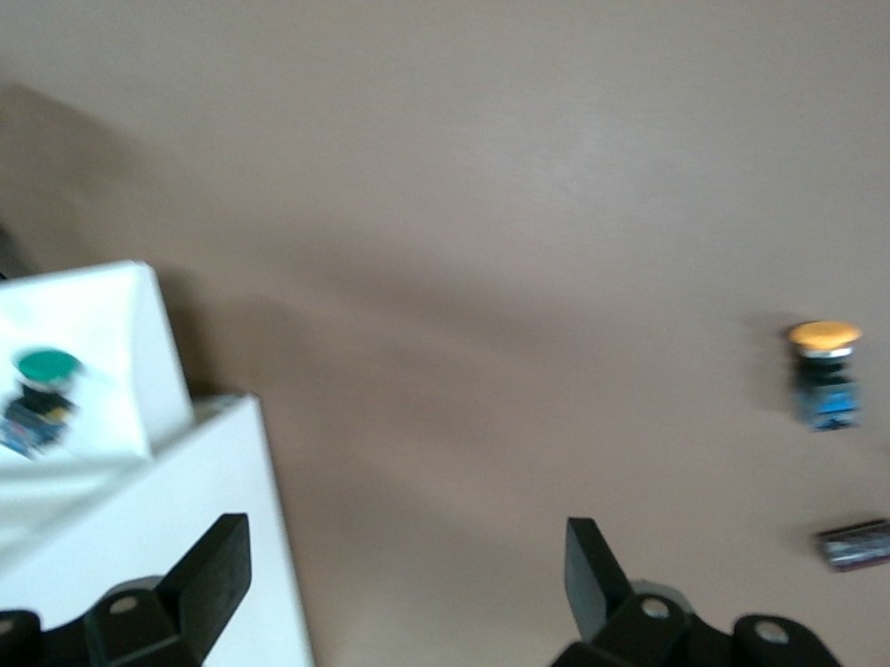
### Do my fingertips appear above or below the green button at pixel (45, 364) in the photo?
Below

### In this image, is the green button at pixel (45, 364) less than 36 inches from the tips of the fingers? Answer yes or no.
Yes

